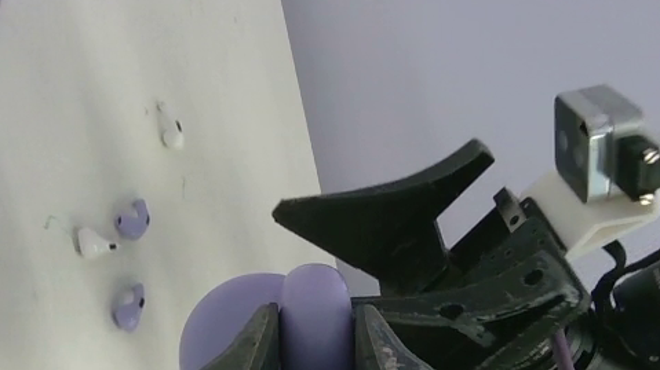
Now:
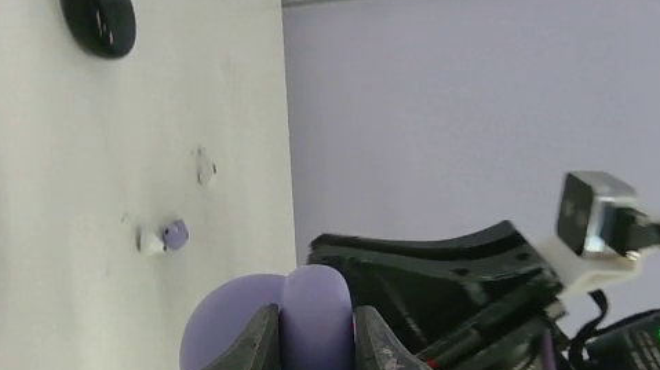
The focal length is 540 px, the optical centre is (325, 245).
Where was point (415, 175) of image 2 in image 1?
[441, 78]
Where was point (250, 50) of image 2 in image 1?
out of view
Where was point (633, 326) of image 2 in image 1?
moved
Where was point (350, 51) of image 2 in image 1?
out of view
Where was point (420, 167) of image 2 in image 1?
[446, 67]
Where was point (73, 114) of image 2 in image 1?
out of view
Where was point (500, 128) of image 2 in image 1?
[537, 4]
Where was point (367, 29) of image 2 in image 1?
out of view
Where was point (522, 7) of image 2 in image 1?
out of view
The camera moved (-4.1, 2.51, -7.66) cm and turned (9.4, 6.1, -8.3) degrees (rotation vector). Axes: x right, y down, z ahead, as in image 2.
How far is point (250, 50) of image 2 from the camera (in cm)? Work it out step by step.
In image 1: out of view, so can't triangulate
Estimated depth ≈ 62.5 cm
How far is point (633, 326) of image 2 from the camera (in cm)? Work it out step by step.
In image 1: it moved, so can't triangulate
Estimated depth ≈ 30.5 cm
